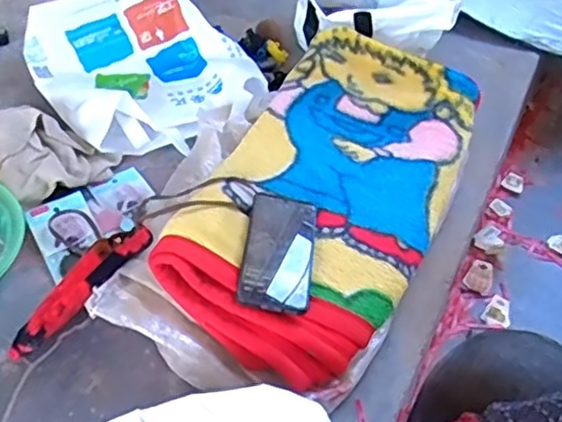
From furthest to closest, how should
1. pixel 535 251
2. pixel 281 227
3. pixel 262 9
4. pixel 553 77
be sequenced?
pixel 553 77
pixel 262 9
pixel 535 251
pixel 281 227

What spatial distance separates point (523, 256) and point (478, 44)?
0.458 meters

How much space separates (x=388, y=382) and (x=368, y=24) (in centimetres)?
59.3

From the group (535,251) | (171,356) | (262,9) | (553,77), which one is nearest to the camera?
(171,356)

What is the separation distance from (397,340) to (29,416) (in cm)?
41.2

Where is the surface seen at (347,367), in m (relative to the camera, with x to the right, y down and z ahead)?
(0.073, 0.171, 0.708)

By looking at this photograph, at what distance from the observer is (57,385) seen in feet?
2.310

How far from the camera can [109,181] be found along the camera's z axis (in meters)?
0.941

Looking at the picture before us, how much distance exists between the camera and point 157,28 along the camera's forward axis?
1.115m

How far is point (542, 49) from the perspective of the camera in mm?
1353

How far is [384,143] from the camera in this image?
91.3 centimetres

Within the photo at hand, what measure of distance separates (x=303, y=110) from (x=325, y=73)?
8.0cm

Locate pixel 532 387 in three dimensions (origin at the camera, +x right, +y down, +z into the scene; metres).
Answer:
(0.160, 0.113, 0.407)

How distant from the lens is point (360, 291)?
728 mm

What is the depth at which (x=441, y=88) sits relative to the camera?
958 millimetres

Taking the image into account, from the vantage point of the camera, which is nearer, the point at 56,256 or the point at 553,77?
the point at 56,256

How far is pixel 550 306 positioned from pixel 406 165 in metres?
0.418

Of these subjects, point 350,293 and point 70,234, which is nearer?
point 350,293

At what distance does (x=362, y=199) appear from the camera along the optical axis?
2.705ft

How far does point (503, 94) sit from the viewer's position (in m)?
1.216

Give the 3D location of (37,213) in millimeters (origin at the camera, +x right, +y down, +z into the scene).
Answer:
(-314, 3, 856)

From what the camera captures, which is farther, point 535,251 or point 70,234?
point 535,251

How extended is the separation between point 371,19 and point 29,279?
65.5cm
